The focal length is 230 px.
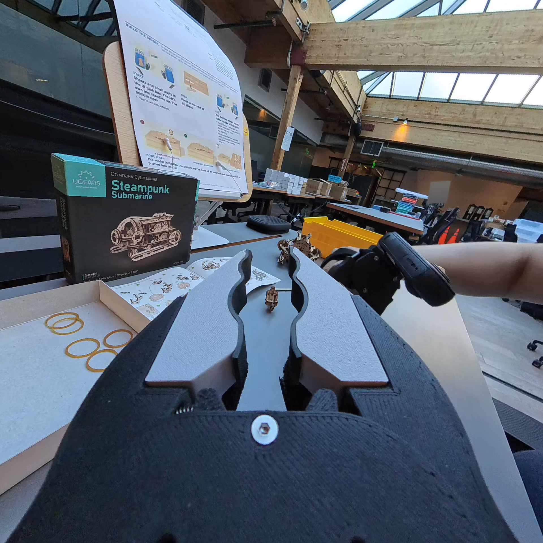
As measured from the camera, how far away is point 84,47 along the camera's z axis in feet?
9.527

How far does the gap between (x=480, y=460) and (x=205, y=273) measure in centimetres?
44.2

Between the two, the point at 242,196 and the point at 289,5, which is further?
the point at 289,5

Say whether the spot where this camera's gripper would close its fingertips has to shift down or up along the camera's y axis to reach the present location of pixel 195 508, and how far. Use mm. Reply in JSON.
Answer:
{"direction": "down", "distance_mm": 56}

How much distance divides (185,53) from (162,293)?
471 mm

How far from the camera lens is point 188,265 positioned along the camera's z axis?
1.488 ft

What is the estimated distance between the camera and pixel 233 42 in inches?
168.81

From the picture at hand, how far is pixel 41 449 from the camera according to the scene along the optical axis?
0.474ft

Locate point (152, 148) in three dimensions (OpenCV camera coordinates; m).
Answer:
(-0.213, -0.220, 0.407)

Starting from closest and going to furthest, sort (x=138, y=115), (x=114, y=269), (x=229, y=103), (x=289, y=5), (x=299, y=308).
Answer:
(x=299, y=308) → (x=114, y=269) → (x=138, y=115) → (x=229, y=103) → (x=289, y=5)

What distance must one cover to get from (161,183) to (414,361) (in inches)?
15.46

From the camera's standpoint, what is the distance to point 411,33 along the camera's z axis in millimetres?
3243

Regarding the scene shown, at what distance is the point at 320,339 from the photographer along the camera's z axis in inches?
2.97

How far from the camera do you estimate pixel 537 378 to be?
1.751 m

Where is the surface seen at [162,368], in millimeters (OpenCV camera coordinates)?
(-32, 29, 67)

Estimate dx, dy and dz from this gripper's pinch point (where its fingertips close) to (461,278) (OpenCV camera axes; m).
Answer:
(0.302, 0.025, 0.209)

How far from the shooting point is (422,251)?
1.238 ft

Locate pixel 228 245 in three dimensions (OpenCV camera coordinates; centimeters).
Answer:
(-12.2, -7.4, 64.0)

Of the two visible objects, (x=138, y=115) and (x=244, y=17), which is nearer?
(x=138, y=115)

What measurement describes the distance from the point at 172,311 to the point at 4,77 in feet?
14.108

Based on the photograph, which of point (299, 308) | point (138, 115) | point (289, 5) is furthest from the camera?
point (289, 5)

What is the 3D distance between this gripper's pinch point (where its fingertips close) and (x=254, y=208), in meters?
3.785

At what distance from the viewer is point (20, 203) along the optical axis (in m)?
0.904

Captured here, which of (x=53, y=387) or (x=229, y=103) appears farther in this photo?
(x=229, y=103)

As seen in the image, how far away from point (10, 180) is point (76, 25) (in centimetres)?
383.3

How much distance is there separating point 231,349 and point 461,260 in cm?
42.9

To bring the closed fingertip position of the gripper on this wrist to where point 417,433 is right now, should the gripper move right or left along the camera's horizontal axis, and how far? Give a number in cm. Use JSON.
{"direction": "right", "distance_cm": 3.4}
